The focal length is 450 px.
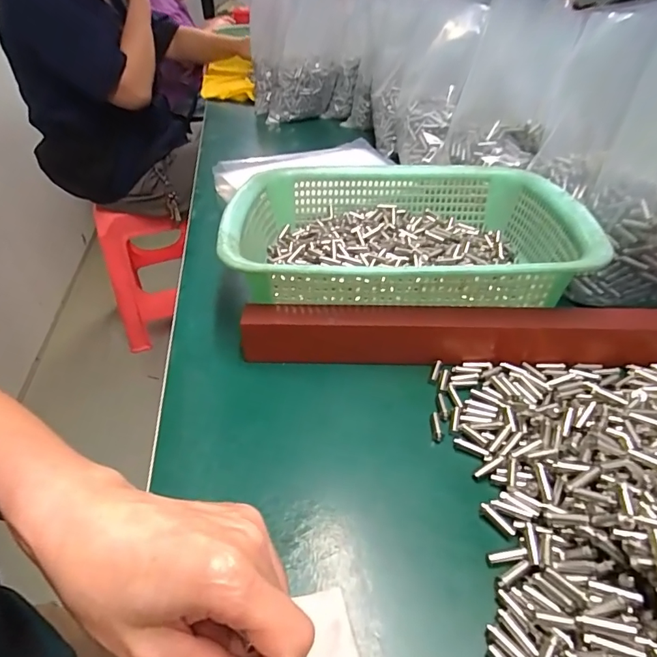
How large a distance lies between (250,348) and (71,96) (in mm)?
1004

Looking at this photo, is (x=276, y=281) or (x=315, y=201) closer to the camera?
(x=276, y=281)

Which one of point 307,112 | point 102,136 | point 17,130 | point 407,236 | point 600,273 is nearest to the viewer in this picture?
point 600,273

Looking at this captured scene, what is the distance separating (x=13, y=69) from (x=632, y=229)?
4.177 feet

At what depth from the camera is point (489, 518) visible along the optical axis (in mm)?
247

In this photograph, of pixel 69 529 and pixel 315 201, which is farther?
pixel 315 201

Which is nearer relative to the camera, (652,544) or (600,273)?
(652,544)

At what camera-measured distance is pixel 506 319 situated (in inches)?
13.15

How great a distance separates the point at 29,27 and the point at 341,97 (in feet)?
2.274

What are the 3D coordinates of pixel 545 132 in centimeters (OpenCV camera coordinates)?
(22.8, -20.6, 47.7)

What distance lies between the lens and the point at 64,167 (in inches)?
48.68

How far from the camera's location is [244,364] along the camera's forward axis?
352 millimetres

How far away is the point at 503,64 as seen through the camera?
0.548 m

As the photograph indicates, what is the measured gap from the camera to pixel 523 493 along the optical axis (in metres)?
0.256

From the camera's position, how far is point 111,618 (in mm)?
165

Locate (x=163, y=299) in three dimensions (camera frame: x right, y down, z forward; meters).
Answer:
(-0.535, -0.094, 1.478)

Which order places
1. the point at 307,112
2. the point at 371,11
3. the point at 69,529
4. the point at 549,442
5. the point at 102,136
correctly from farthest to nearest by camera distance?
the point at 102,136, the point at 307,112, the point at 371,11, the point at 549,442, the point at 69,529

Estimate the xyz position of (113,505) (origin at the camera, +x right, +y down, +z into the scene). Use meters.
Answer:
(-0.089, 0.074, 0.189)

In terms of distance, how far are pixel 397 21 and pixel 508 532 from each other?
829mm

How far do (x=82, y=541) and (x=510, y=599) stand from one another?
188 mm

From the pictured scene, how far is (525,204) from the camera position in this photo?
18.03 inches

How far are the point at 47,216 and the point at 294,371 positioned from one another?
4.226 ft

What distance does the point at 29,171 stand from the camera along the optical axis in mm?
1222
